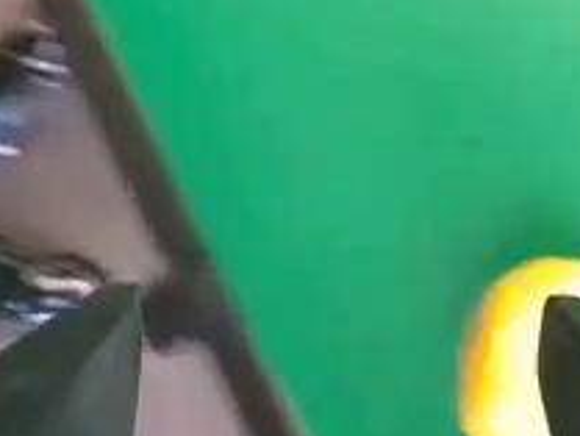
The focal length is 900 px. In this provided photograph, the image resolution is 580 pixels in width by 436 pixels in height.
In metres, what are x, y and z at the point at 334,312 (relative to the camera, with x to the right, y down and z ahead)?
(0.015, 0.032, 0.309)

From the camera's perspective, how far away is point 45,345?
8.6cm

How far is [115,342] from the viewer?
8.9 centimetres

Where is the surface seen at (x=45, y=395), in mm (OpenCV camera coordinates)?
(-20, 15, 74)

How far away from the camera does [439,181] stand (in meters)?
0.287

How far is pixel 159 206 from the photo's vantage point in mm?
320

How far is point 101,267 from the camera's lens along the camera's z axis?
49.70 inches

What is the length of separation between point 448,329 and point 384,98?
78mm

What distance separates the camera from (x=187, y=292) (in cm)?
32.1

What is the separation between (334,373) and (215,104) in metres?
0.101

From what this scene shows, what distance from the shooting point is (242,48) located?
0.296 meters

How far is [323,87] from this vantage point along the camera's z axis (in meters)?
0.291

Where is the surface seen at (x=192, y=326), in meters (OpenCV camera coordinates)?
(-0.035, 0.038, 0.323)

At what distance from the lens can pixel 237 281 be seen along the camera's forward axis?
12.48 inches
